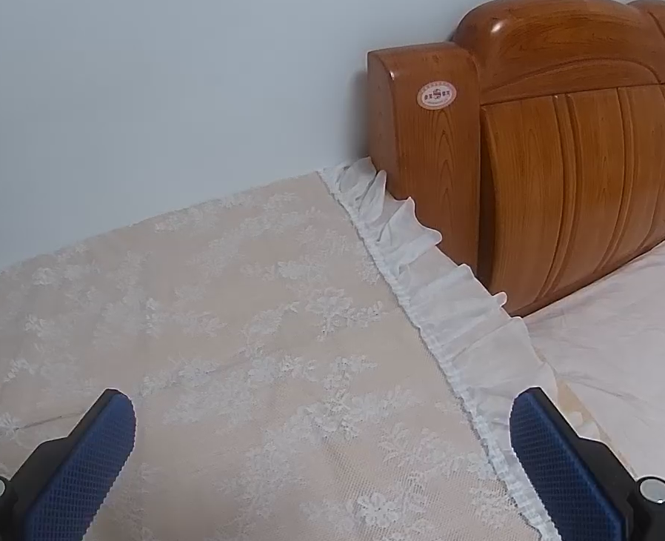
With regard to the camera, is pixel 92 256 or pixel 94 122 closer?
pixel 94 122

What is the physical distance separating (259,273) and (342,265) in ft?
0.32

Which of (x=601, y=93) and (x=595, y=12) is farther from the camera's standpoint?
(x=601, y=93)

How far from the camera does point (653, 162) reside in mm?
748

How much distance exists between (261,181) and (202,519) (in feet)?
1.56

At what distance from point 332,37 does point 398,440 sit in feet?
1.62

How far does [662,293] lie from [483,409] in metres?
0.80

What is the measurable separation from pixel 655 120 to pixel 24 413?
1123 millimetres

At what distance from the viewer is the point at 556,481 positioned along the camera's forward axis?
0.268ft

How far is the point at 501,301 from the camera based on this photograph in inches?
17.64

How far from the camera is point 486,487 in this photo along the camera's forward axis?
32.7cm

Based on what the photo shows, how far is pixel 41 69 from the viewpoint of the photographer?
43.3cm

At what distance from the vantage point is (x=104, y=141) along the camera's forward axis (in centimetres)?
52.6

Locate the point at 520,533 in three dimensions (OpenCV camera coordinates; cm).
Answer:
(14.9, 20.5, 29.3)

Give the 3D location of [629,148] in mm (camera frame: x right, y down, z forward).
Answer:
(560, -226, 704)

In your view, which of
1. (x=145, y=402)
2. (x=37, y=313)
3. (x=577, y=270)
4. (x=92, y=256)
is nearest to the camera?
(x=145, y=402)

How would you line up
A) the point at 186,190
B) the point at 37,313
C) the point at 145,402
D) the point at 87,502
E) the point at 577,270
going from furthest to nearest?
the point at 577,270 > the point at 186,190 > the point at 37,313 > the point at 145,402 > the point at 87,502

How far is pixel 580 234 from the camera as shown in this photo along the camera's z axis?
74.4cm

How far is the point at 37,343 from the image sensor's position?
0.46 m

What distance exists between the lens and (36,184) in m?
0.52

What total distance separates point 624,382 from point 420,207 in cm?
52.4

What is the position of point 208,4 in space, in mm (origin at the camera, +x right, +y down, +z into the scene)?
(-148, -320, 470)

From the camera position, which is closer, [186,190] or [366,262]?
[366,262]
